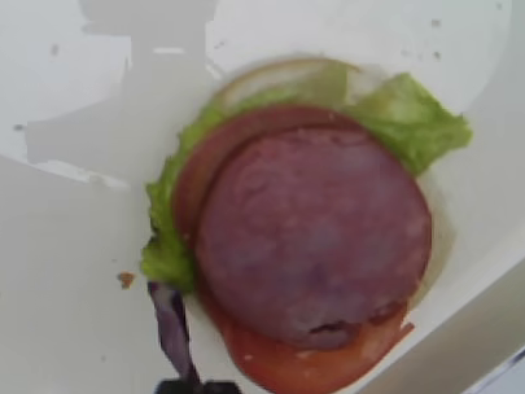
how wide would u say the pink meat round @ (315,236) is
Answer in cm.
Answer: 6.0 centimetres
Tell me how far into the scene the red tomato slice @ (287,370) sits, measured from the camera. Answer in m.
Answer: 0.194 metres
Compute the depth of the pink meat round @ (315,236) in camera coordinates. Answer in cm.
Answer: 16.7 centimetres
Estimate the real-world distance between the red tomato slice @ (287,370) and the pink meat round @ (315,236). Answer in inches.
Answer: 1.9 inches
